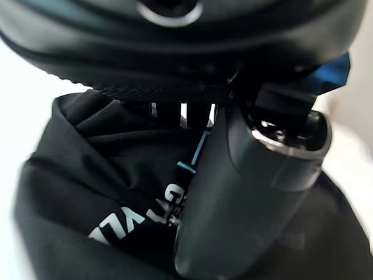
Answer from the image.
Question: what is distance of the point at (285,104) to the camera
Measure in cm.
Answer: 6.2 centimetres

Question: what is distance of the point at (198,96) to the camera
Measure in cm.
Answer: 7.5 centimetres

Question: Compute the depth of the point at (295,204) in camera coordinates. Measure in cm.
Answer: 6.6 centimetres

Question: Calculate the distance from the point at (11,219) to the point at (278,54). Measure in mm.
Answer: 198 millimetres

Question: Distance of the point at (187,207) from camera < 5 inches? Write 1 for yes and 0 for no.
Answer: 1

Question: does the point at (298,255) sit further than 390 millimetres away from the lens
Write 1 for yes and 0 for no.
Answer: 0

